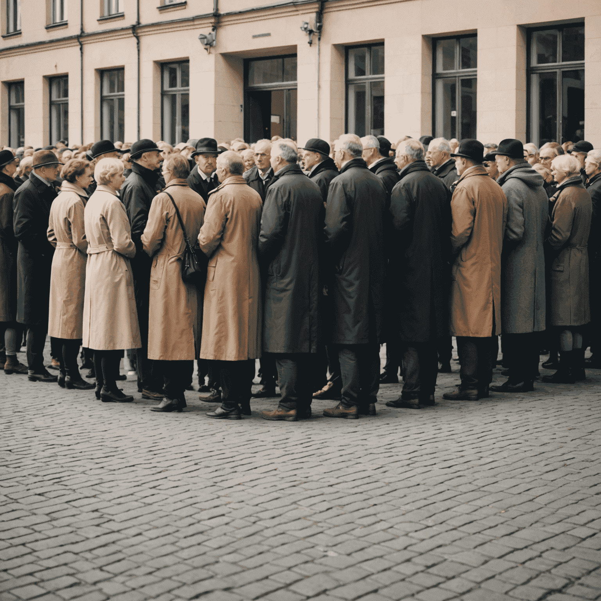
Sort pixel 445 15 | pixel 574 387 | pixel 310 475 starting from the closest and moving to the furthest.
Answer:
1. pixel 310 475
2. pixel 574 387
3. pixel 445 15

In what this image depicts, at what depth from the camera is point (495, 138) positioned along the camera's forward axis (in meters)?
18.4

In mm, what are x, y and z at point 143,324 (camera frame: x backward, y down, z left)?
(-8531, 234, 1501)

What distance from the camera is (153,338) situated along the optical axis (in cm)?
765

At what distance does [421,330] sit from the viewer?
777 cm

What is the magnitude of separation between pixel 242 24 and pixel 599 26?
945 centimetres

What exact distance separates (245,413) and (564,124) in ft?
41.2

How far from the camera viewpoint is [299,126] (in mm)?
21875

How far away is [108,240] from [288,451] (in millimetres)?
2840

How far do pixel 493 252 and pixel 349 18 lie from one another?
548 inches

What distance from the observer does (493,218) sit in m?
8.12

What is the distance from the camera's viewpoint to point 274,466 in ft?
19.4

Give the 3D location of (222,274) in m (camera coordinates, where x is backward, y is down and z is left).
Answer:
(-7.42, -0.21, 0.65)

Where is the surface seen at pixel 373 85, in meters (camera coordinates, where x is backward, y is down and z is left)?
(-20.91, -5.05, -1.72)

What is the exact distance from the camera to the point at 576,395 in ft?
27.9

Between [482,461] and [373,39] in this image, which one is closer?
[482,461]

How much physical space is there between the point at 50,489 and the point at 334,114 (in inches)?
667

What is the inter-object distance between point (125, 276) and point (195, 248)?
0.86m

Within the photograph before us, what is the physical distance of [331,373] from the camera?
28.3ft

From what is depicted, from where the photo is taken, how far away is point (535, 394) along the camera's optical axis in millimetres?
8609

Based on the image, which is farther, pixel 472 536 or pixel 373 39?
pixel 373 39

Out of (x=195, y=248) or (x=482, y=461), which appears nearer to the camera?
(x=482, y=461)

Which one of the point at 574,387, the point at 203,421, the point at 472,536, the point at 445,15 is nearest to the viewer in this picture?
the point at 472,536
